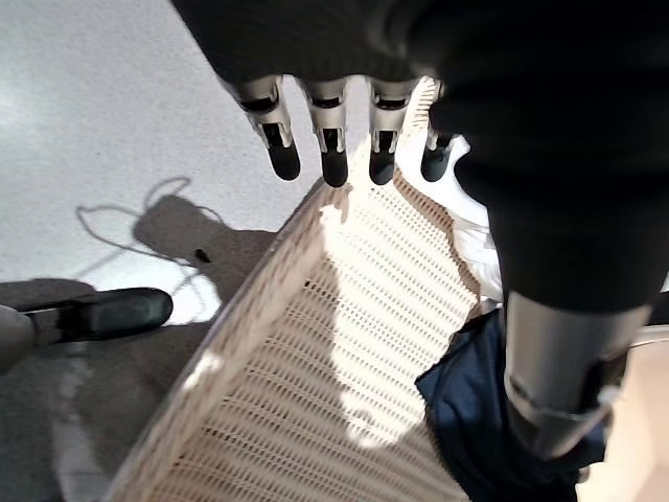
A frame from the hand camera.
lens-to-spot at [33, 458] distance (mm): 449
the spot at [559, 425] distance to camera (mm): 78
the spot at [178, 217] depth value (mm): 525
